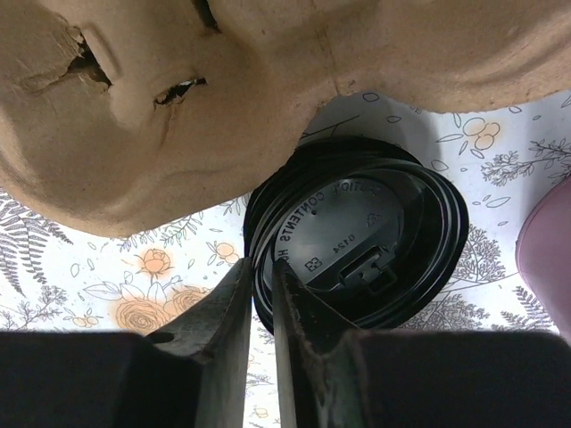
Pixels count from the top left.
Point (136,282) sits 24.0 cm from the camera.
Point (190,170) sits 11.1 cm from the camera.
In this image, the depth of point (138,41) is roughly 13.0 cm.
